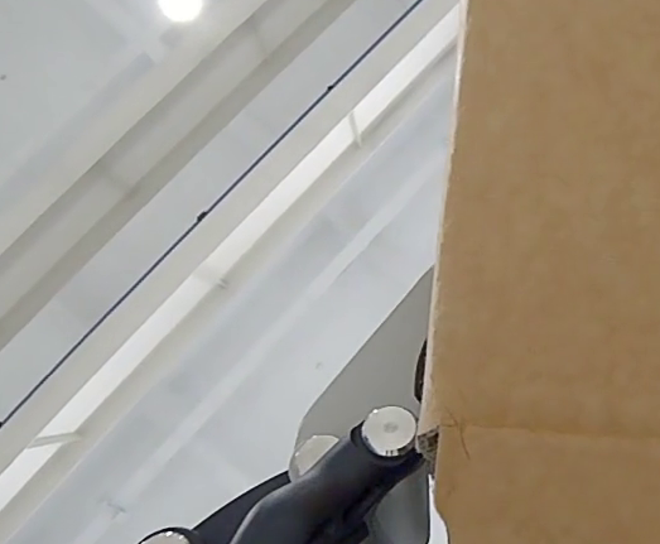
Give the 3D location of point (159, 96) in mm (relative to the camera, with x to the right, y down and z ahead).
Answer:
(-895, -890, 3353)

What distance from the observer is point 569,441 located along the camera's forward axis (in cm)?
6.0

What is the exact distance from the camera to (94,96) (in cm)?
360.4

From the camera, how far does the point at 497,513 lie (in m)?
0.059

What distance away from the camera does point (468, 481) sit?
61 mm

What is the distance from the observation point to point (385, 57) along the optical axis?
315.8cm

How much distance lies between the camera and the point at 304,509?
8.0cm

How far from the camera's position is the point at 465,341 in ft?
0.225

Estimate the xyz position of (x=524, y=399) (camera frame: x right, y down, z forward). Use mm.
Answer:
(20, 14, 64)

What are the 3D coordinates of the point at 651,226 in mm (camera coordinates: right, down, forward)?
(39, -5, 70)

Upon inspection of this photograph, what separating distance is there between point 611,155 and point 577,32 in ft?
0.080

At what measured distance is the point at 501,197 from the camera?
0.077 meters

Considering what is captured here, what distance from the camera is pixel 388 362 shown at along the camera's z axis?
4.04 inches

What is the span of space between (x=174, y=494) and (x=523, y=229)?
13.644 feet
